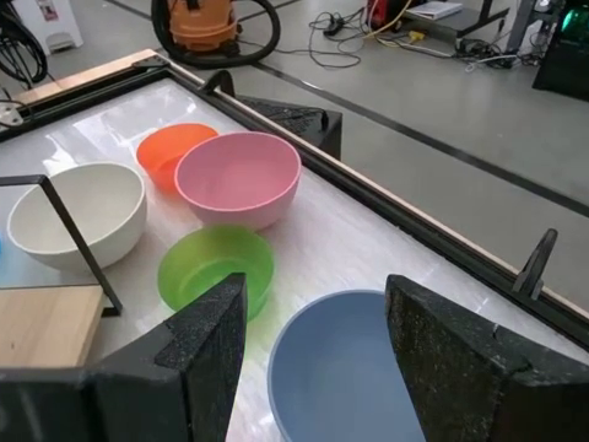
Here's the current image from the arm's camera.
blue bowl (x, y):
column 344, row 370
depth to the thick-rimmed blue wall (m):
No thick-rimmed blue wall visible.
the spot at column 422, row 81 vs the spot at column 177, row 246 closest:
spot at column 177, row 246
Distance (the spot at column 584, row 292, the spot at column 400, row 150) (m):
1.01
